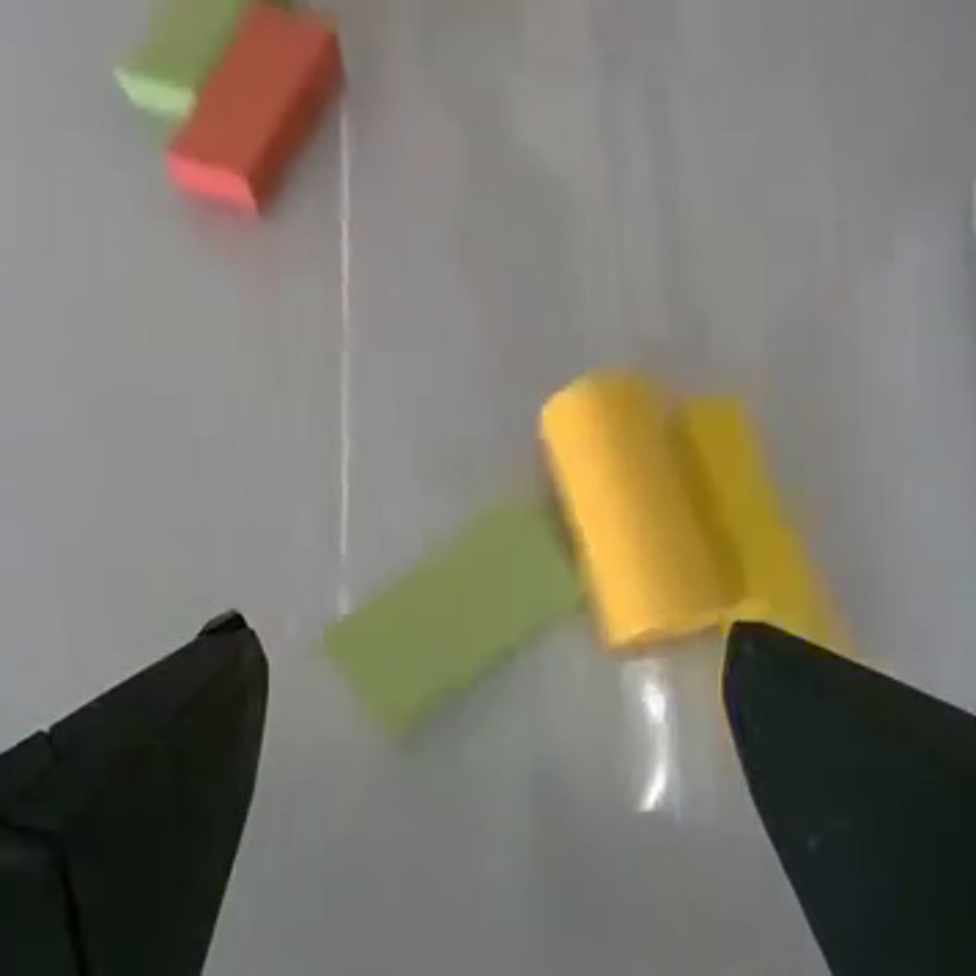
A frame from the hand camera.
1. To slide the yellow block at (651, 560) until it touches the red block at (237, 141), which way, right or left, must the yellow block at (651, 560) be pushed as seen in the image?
left
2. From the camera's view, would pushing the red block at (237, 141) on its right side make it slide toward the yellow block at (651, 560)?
no
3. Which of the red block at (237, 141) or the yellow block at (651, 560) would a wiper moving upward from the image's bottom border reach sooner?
the yellow block
